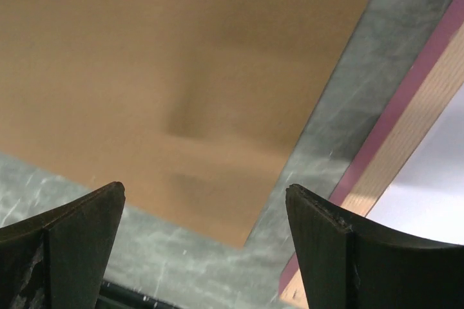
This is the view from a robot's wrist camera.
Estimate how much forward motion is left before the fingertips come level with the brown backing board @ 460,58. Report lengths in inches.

1.1 in

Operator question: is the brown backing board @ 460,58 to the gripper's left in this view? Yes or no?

no

